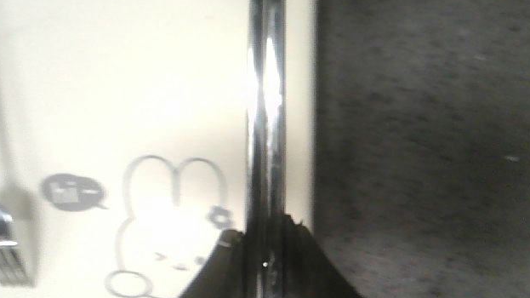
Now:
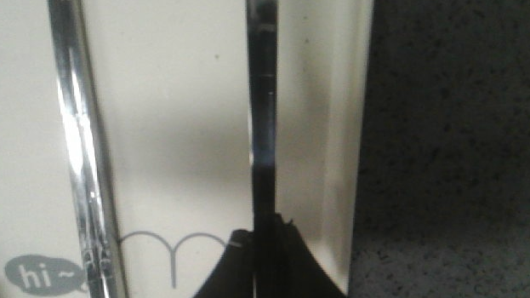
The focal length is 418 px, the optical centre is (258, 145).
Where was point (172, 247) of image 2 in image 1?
[175, 169]
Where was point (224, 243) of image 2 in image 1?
[215, 167]
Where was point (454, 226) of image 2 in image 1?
[390, 154]
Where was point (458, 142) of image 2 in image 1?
[391, 88]
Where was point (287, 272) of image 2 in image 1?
on the gripper
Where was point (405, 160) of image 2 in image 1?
[352, 101]
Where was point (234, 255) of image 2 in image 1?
on the gripper
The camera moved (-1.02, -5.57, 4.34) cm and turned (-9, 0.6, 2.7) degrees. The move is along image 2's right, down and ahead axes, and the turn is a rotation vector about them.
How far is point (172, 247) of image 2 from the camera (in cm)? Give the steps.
Match in image 1: (175, 169)
Lens distortion: small
Corrected for the turn = (175, 169) rotated by (9, -0.6, -2.7) degrees = (170, 107)
Shift in y = 107 - 247 = -140 px
Pixels from centre = 107 - 145 = -38 px
Depth = (focal length × move down - pixels from centre × move ahead) / shift = (418 × (-5.57) - (-38) × 4.34) / (-140) = (-2328.26 - (-164.92)) / (-140) = -2163.34 / (-140) = 15.5 cm
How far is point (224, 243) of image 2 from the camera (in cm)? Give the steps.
Match in image 1: (215, 167)
Lens distortion: small
Corrected for the turn = (215, 167) rotated by (9, -0.6, -2.7) degrees = (210, 103)
Shift in y = 103 - 243 = -140 px
Pixels from centre = 103 - 145 = -42 px
Depth = (focal length × move down - pixels from centre × move ahead) / shift = (418 × (-5.57) - (-42) × 4.34) / (-140) = (-2328.26 - (-182.28)) / (-140) = -2145.98 / (-140) = 15.3 cm
